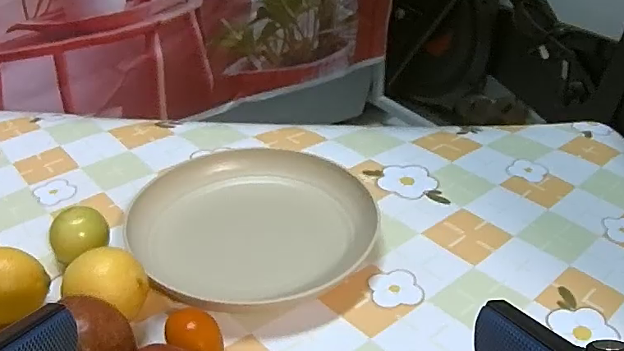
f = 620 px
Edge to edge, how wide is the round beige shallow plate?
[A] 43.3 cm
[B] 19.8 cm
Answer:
B
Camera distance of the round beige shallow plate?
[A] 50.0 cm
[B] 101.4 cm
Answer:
A
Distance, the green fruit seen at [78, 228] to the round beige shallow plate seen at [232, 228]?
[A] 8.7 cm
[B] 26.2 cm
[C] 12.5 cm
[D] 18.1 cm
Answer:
C
